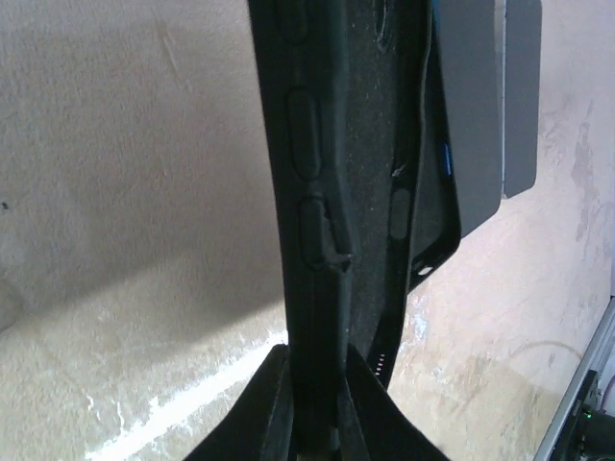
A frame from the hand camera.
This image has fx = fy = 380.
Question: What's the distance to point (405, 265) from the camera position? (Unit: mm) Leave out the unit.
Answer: 142

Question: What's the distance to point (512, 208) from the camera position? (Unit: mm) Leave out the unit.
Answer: 308

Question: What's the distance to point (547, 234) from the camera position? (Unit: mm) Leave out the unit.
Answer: 376

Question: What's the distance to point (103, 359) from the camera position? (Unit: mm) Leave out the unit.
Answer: 106

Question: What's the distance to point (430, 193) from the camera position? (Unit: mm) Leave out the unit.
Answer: 209

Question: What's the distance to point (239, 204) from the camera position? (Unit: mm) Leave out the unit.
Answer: 133

